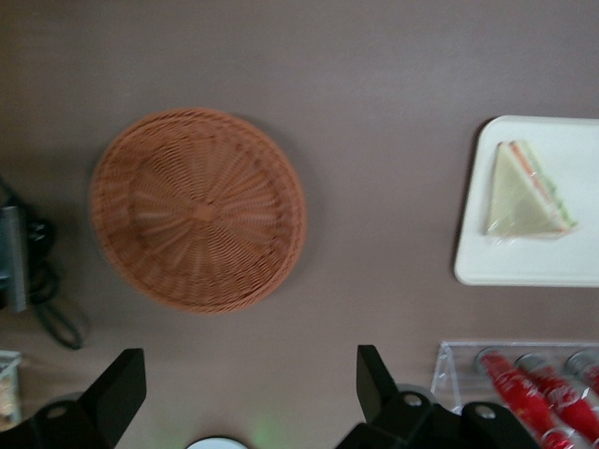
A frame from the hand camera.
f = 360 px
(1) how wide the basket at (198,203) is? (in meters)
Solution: Somewhere near 0.296 meters.
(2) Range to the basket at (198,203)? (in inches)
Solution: Roughly 21.1 inches.
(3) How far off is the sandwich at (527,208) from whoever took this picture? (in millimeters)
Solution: 560 millimeters, roughly.
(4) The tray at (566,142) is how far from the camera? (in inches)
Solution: 21.0 inches from the camera.
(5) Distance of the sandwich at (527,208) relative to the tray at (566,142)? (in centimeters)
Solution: They're about 10.7 centimeters apart.
